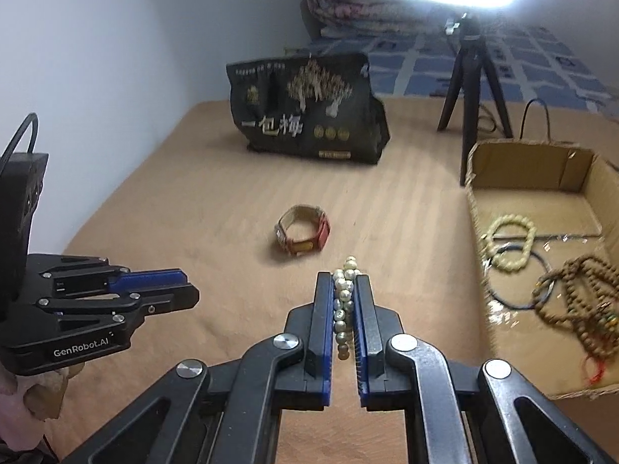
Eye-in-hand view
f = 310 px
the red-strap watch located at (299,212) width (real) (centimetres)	5.8
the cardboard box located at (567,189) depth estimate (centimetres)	30.4
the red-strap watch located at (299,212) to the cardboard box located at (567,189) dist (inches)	13.0
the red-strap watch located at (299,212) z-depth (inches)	13.9
